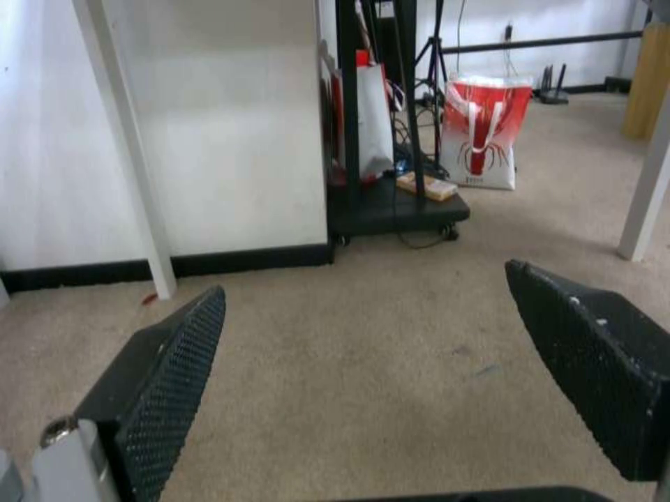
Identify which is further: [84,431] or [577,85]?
[577,85]

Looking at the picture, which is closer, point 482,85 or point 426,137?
point 482,85

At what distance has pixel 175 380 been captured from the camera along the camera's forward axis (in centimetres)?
8.4

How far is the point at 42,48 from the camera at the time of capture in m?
0.731

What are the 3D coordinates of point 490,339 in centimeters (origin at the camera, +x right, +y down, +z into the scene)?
(29.6, 12.3, 67.2)

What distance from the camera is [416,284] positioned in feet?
2.737

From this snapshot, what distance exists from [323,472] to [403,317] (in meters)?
0.327

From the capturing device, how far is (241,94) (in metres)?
0.776

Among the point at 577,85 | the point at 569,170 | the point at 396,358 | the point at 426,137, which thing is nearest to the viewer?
the point at 396,358

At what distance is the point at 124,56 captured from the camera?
74.0cm

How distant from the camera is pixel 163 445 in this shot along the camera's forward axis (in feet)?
0.261

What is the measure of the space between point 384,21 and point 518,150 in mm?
1314

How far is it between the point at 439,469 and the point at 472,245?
0.596 meters

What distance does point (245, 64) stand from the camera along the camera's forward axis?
2.476ft

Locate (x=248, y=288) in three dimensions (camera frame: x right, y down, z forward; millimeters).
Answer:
(-230, 62, 862)

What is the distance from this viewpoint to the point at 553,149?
1634mm

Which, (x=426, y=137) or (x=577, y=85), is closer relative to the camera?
(x=426, y=137)

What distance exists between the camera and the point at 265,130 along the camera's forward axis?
2.642 ft

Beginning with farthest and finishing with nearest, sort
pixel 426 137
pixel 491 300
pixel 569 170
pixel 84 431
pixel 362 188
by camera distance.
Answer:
pixel 426 137, pixel 569 170, pixel 362 188, pixel 491 300, pixel 84 431

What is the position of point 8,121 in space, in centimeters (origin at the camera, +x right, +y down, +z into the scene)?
(-76.6, -23.4, 77.9)

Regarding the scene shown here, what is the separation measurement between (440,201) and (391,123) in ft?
0.800

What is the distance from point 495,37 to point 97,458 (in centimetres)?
312.6

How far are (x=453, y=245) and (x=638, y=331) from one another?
0.928m
